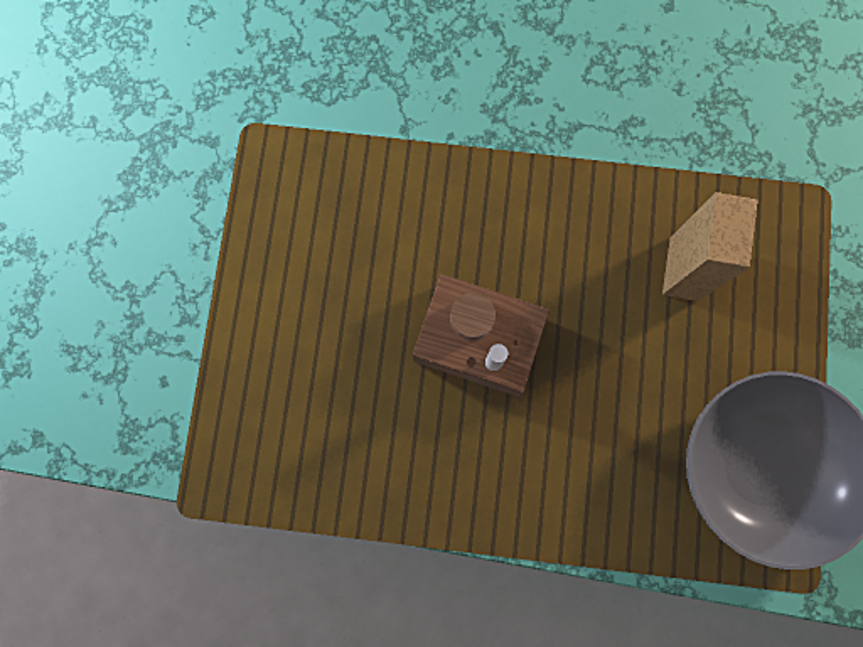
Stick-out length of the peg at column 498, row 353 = 2.3 inches
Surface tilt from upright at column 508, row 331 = 89°
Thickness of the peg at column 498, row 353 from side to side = 0.6 inches
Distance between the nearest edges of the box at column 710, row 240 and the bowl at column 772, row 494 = 3.3 inches
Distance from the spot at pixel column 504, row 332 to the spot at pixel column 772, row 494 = 11.5 inches
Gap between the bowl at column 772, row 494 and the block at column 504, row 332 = 6.0 inches
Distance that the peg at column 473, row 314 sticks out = 0.8 inches
